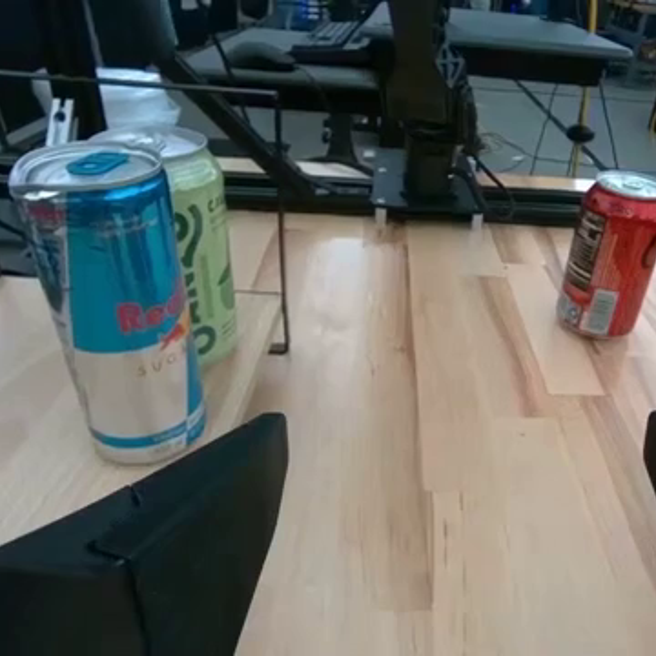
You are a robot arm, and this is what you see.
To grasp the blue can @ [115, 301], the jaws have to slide left.
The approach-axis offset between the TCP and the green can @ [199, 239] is 195 millimeters.
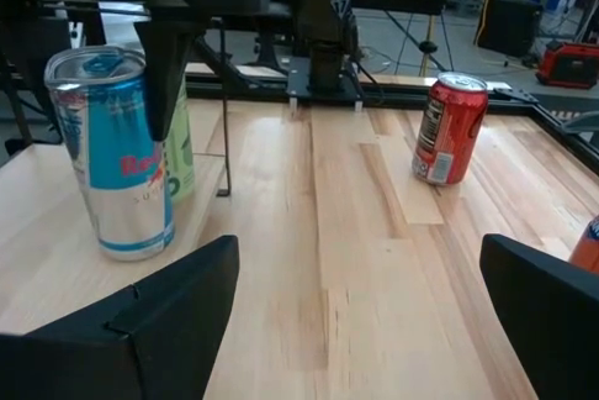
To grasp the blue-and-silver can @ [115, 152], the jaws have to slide left.
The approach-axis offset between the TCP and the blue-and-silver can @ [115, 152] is 118 millimeters.
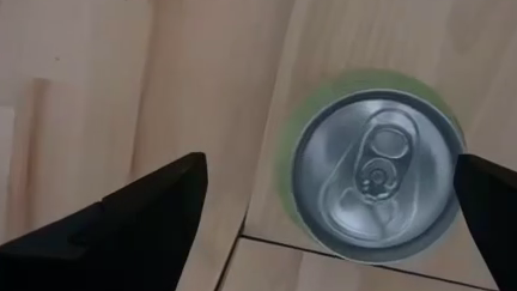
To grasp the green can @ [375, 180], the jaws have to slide right.
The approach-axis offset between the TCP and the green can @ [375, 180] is 5 millimeters.
